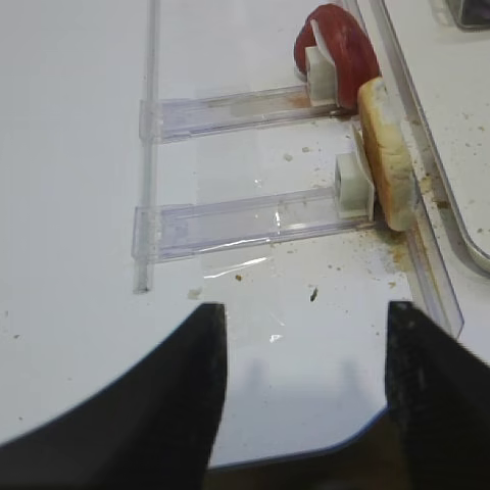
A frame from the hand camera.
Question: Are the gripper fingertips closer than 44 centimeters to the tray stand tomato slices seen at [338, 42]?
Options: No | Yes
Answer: Yes

